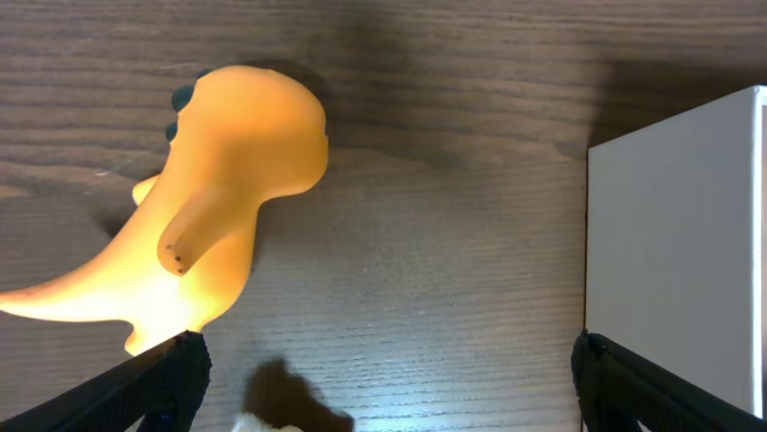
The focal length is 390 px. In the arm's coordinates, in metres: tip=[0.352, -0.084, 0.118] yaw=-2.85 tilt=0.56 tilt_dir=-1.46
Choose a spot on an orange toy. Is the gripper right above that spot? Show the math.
Orange toy: pixel (161, 282)
Spot straight below the gripper: (359, 296)
Error right in the picture ≈ -0.082 m
Error up in the picture ≈ 0.012 m
Picture right, in the arm's axes = (cos(yaw), sin(yaw)) = (cos(-2.85), sin(-2.85)) = (-0.958, -0.287)
Picture up, in the arm's axes = (-sin(yaw), cos(yaw)) = (0.287, -0.958)
Move = error right × picture right + error up × picture up = -0.082 × (-0.958, -0.287) + 0.012 × (0.287, -0.958) = (0.082, 0.012) m
New position = tip + move = (0.352, -0.084) + (0.082, 0.012) = (0.434, -0.072) m
Distance to move = √(0.082² + 0.012²) = 0.083 m
Lined up (within 0.02 m)? 0.083 ≥ 0.02, so no
